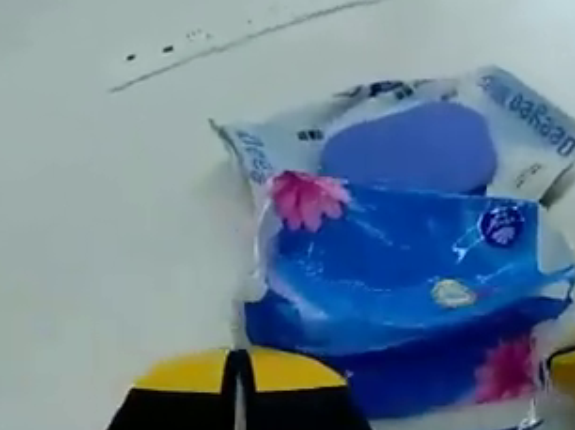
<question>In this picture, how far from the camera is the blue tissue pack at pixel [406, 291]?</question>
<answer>about 5.9 in</answer>
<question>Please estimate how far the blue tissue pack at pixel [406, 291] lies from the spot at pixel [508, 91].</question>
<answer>about 6.9 in</answer>
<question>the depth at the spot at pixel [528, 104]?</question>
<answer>about 8.7 in</answer>
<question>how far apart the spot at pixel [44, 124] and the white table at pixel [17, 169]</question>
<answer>about 1.9 in</answer>
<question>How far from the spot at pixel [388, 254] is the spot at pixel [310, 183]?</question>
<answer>about 1.7 in</answer>
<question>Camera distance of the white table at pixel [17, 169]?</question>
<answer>about 9.2 in</answer>
